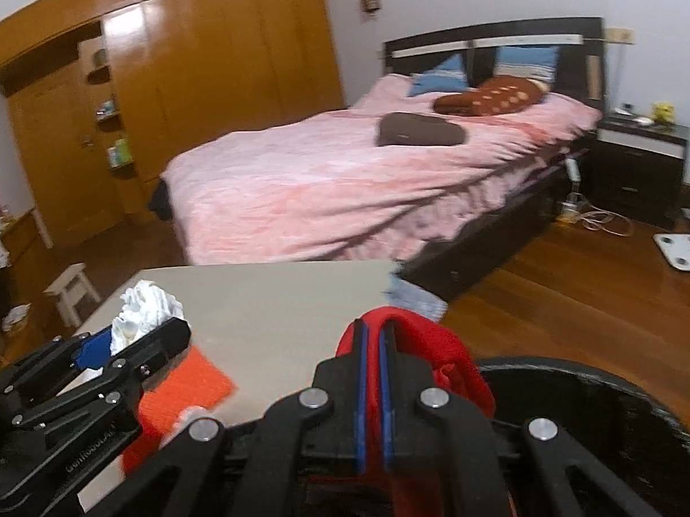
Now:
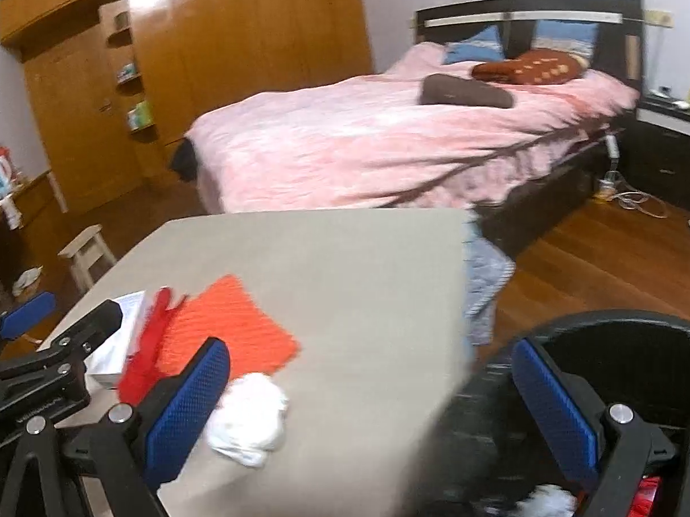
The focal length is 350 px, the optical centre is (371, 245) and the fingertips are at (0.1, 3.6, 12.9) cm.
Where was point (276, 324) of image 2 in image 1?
[218, 369]
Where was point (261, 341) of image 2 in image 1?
[204, 382]
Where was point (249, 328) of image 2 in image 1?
[194, 371]
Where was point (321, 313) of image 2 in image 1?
[256, 359]
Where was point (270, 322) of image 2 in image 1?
[213, 367]
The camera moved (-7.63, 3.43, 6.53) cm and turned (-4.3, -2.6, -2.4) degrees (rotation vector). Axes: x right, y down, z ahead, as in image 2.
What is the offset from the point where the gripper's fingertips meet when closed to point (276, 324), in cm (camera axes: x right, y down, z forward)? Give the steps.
Match in image 1: (218, 369)
Lens distortion: too large to triangulate
Estimated depth ≈ 30.4 cm
Right of the camera ≈ -8.6 cm
Down from the camera ≈ 7.1 cm
Offset = (right, down, depth) − fingertips = (-8.6, 7.1, 30.4) − (0.1, 3.6, 12.9) = (-8.7, 3.5, 17.5) cm
Between the fingers? no
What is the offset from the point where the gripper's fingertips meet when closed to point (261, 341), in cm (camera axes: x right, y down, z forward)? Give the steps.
Match in image 1: (204, 382)
Lens distortion: too large to triangulate
Estimated depth ≈ 28.8 cm
Right of the camera ≈ -9.7 cm
Down from the camera ≈ 8.4 cm
Offset = (right, down, depth) − fingertips = (-9.7, 8.4, 28.8) − (0.1, 3.6, 12.9) = (-9.8, 4.8, 15.9) cm
Between the fingers? no
